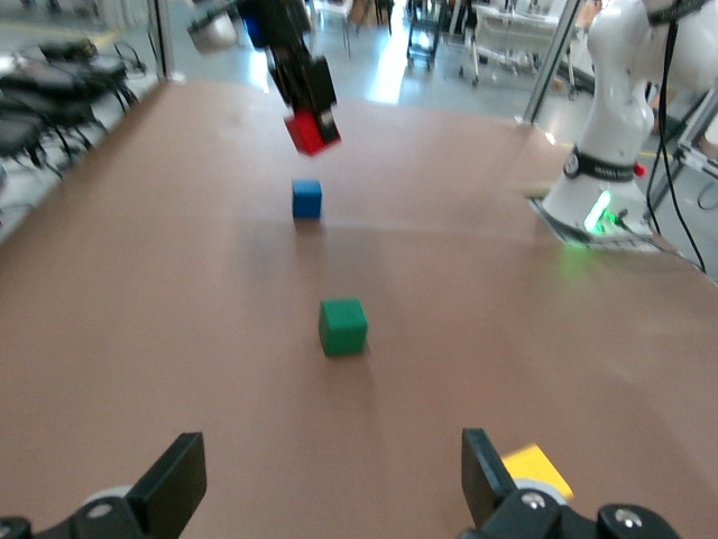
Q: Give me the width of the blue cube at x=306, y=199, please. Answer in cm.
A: My estimate is 5.1 centimetres.
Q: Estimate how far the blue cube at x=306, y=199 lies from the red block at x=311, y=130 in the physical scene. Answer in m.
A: Roughly 0.213 metres.
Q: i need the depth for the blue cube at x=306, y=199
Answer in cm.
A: It's 76.3 centimetres away.
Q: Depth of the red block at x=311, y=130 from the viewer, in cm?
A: 55.9 centimetres from the camera.
